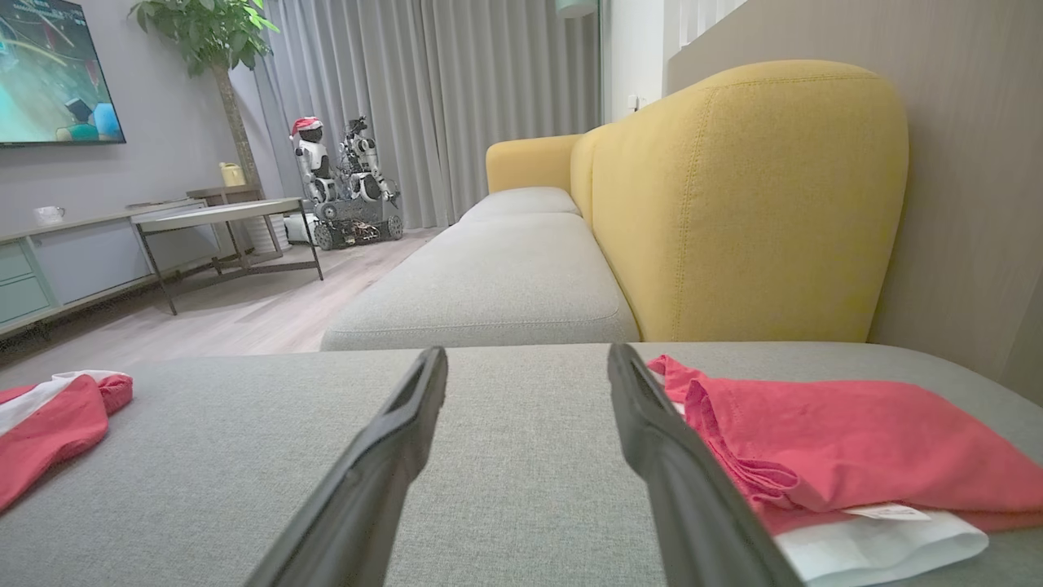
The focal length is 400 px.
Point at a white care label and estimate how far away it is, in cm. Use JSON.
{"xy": [885, 510], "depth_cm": 20.6}
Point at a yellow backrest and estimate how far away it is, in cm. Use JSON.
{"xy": [751, 169], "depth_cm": 48.7}
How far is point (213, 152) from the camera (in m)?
2.853
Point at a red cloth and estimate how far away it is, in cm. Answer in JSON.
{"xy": [827, 447], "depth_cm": 23.4}
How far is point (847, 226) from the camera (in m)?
0.499
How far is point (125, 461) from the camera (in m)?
0.321
